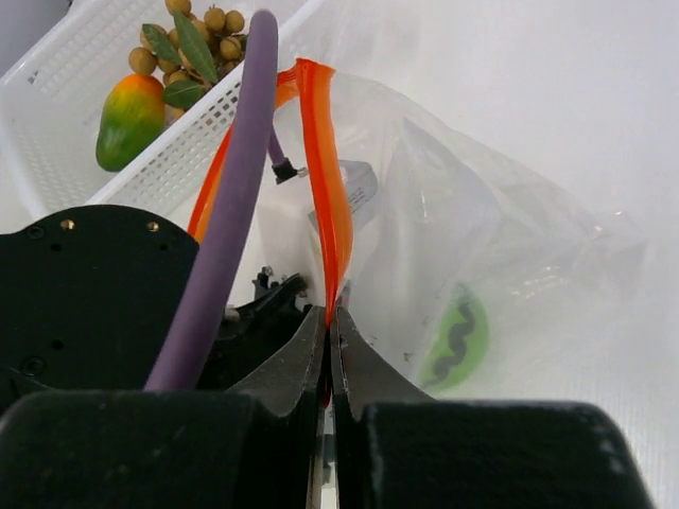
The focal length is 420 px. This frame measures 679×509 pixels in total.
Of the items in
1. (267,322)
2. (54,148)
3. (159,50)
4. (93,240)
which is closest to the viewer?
(93,240)

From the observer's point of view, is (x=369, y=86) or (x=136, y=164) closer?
(x=136, y=164)

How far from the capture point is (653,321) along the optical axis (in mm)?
291

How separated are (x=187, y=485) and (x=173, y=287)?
0.089 m

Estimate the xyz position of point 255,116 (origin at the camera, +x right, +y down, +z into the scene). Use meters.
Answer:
(-0.018, -0.031, 0.090)

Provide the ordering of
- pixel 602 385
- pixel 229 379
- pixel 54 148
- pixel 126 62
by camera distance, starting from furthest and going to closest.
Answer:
pixel 126 62
pixel 54 148
pixel 602 385
pixel 229 379

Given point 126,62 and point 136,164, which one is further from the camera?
point 126,62

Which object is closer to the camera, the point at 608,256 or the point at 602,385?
the point at 602,385

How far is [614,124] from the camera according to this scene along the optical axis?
1.137ft

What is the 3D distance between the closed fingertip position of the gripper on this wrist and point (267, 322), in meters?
0.052

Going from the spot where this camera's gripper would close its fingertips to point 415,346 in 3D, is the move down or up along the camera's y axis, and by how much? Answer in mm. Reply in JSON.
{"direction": "down", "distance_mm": 50}

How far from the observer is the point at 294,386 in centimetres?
7.9

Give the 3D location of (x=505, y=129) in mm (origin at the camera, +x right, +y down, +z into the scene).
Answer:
(151, -117, 376)

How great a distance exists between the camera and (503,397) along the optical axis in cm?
30.5

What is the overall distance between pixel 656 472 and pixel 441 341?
0.510 ft

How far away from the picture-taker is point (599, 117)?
0.353m

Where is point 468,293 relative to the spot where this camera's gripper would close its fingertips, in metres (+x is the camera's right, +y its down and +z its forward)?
(0.108, 0.008, 0.187)

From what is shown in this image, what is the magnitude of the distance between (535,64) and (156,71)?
1.362 feet

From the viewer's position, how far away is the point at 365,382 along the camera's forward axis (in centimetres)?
8.2

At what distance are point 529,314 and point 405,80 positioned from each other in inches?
10.48

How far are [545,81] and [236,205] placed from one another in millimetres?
393

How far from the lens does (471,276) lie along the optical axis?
34.0cm

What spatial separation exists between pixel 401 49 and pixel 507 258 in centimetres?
26.0

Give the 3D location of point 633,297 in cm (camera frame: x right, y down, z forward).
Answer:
(21.5, 2.9, 30.0)

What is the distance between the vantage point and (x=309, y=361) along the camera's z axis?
9.4 centimetres

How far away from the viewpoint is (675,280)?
295 mm

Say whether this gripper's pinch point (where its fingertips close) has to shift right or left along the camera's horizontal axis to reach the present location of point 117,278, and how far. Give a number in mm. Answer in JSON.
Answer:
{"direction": "left", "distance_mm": 55}
